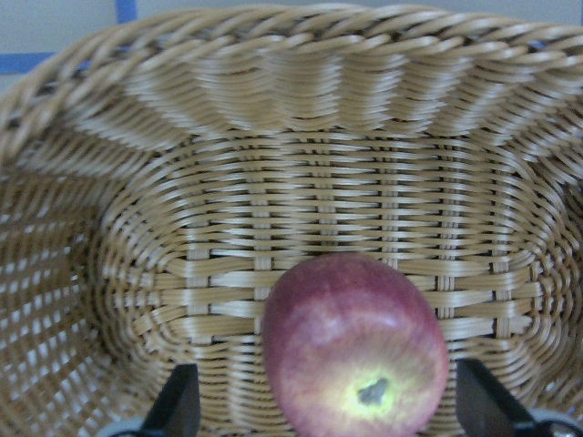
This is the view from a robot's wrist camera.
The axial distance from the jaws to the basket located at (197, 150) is 6 cm.
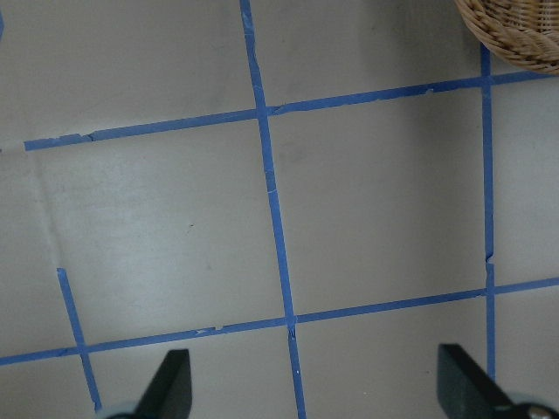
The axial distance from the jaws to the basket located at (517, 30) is 26 cm.
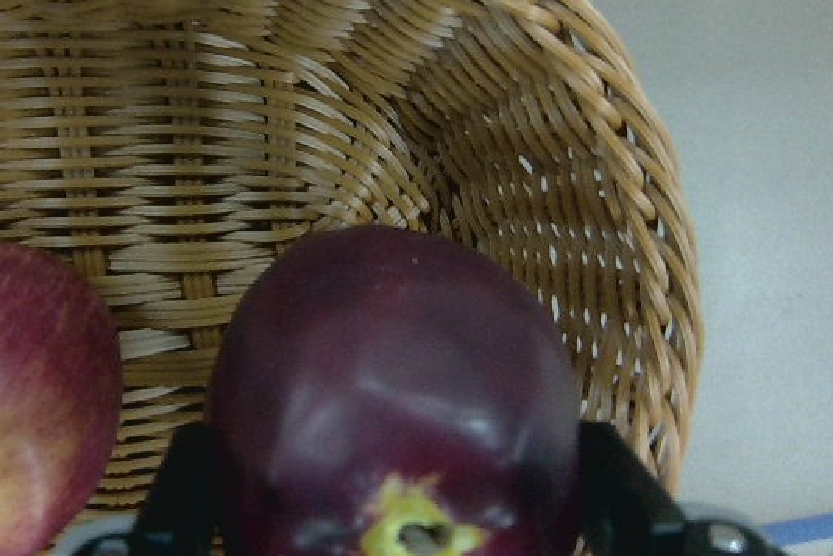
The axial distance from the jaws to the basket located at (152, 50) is 6 cm.
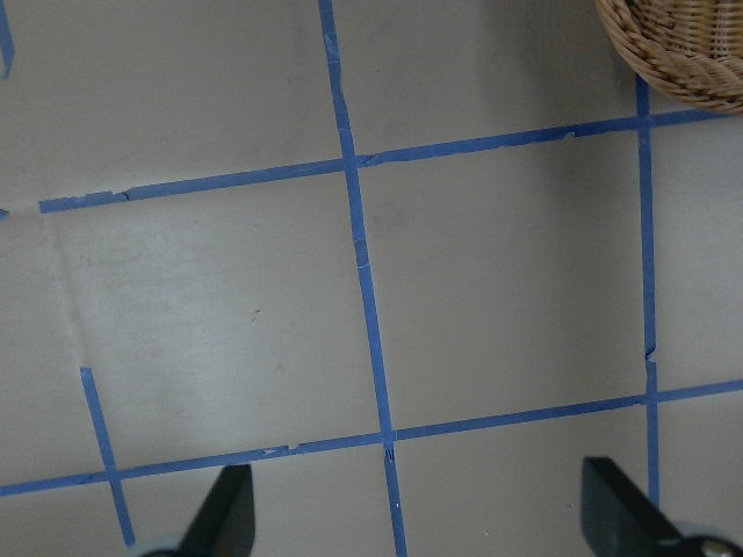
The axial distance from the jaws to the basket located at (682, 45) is 27 cm.
